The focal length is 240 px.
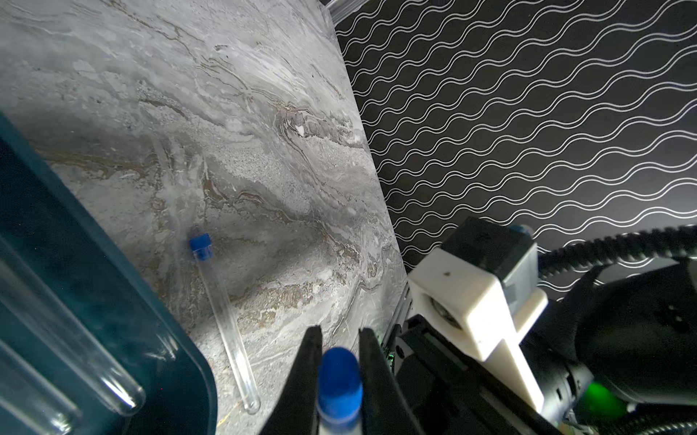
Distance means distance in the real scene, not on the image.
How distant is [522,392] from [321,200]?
0.32 m

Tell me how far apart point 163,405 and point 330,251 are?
0.26 metres

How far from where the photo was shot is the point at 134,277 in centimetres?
12.4

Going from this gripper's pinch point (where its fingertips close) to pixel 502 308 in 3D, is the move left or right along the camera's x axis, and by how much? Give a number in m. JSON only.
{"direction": "right", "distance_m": 0.066}

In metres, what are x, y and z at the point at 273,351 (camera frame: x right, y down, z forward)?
(-0.074, 0.145, 0.260)

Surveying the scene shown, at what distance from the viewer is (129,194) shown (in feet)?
0.60

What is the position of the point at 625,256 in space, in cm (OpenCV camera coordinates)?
(14.0, 2.3, 12.1)

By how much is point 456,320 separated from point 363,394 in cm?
4.8

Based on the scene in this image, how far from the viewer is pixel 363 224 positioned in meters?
0.51

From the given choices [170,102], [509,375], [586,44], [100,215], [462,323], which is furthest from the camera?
[586,44]

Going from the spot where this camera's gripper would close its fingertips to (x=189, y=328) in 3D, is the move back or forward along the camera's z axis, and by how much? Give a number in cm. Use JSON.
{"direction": "forward", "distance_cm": 10.3}

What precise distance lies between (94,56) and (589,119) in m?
0.74

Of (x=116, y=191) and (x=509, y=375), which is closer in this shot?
(x=509, y=375)

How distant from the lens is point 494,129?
55.8cm

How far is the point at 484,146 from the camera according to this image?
22.54 inches

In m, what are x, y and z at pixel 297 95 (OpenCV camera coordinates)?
(-0.076, -0.173, 0.407)

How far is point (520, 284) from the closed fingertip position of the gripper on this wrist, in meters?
0.08

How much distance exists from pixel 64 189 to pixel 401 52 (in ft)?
2.26

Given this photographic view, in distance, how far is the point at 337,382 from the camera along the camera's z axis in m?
0.07

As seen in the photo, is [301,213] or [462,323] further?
[301,213]

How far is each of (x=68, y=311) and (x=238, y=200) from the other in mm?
145

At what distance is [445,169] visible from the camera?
24.53 inches

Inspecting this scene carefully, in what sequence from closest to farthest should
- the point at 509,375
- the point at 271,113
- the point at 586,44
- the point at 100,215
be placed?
the point at 509,375
the point at 100,215
the point at 271,113
the point at 586,44

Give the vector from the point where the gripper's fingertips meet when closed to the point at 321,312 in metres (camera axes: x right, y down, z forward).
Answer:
(-0.030, 0.088, 0.244)

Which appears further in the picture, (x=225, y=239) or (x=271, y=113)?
(x=271, y=113)

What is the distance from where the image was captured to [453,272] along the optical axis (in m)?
0.10

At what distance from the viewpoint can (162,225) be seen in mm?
198
